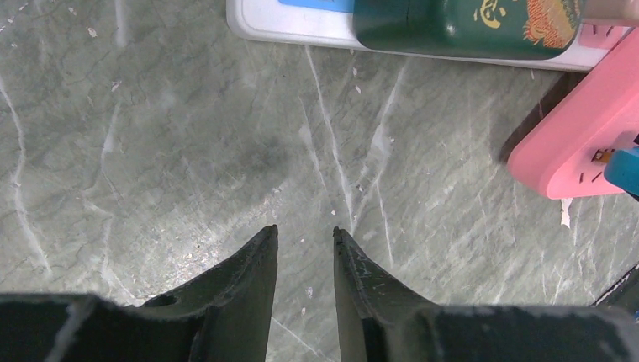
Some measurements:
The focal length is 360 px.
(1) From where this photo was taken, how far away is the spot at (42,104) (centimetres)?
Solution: Roughly 14.3cm.
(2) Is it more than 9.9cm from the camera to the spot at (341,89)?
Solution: Yes.
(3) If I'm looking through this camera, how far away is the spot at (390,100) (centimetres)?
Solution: Roughly 19.9cm.
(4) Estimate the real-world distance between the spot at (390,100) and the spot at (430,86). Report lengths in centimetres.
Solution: Roughly 2.6cm.
